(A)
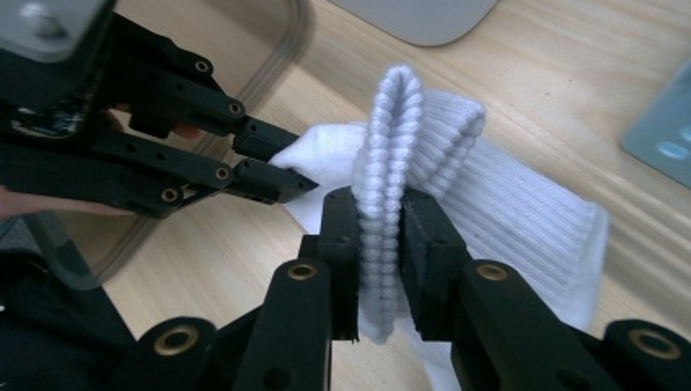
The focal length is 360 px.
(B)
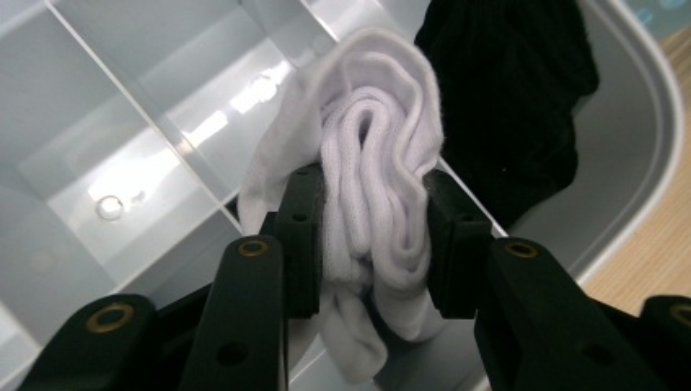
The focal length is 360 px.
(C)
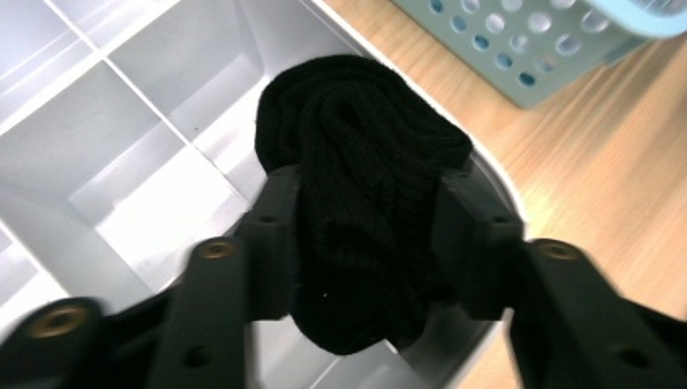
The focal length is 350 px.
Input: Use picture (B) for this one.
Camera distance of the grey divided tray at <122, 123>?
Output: 15.6 cm
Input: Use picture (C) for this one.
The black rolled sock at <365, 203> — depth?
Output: 9.1 cm
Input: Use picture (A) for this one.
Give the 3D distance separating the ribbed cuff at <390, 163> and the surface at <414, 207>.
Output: 1.5 cm
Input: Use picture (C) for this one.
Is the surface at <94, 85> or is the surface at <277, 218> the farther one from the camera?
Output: the surface at <94, 85>
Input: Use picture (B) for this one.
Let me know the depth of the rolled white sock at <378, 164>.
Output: 9.4 cm
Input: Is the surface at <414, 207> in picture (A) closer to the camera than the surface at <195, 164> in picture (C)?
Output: yes
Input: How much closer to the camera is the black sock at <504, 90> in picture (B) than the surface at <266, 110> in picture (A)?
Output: 11.4 cm
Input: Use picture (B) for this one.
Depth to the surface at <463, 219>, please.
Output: 7.7 cm
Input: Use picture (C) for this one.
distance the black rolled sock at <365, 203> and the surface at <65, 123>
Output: 13.1 cm
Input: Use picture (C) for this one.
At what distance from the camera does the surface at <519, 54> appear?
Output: 16.8 cm
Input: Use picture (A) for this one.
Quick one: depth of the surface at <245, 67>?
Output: 22.1 cm
